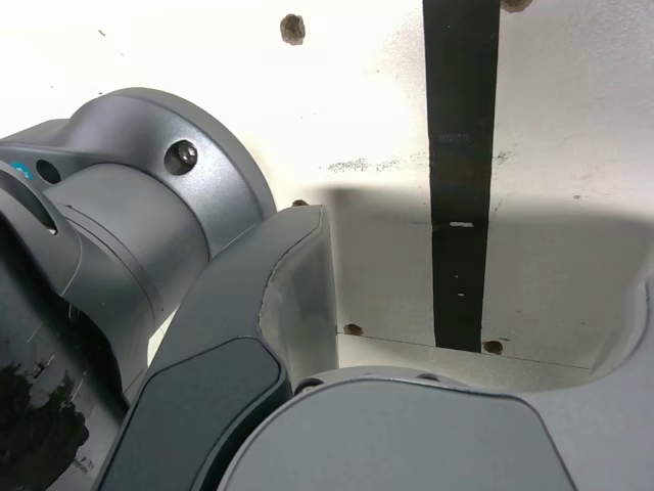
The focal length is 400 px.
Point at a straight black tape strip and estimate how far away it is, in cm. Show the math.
Pixel: (460, 153)
Edge pixels: (429, 176), (491, 176)
Size in the image = 491 − 429 = 62 px
Actual size ≈ 2.0 cm
Distance = focal length × actual size / size in the image = 400 × 2.0 / 62 = 12.9 cm
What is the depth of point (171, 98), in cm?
15.0
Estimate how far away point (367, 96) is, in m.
0.13
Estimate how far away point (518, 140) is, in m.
0.12
